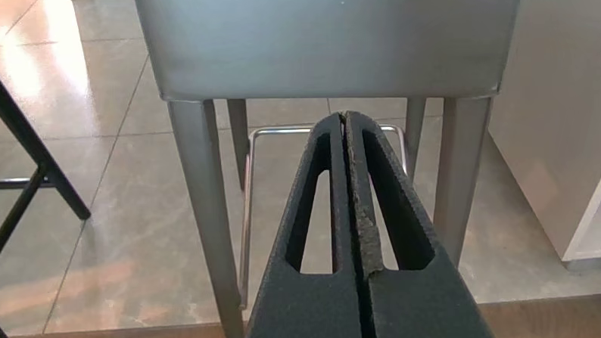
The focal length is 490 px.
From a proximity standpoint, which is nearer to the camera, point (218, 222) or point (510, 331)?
point (218, 222)

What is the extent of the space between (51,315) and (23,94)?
0.866 meters

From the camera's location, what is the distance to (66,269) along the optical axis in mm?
1022

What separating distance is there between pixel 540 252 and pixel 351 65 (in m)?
0.716

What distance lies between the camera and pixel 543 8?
33.55 inches

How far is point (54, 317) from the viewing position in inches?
37.01

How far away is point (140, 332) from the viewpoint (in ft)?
2.992

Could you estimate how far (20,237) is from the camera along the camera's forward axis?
108.9 cm

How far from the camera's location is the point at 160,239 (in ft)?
3.510

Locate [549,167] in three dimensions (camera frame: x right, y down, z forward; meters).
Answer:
(0.454, -0.003, 0.884)

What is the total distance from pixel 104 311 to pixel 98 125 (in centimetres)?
62.2

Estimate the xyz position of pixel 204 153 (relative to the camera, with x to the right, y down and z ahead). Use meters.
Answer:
(-0.116, -0.019, 0.594)

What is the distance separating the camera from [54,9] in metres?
1.994

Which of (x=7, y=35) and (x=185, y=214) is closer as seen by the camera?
(x=185, y=214)

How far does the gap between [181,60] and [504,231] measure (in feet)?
2.669

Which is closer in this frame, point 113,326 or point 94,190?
point 113,326

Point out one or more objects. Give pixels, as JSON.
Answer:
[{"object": "chrome footrest", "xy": [286, 131]}]

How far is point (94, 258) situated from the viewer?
40.89 inches
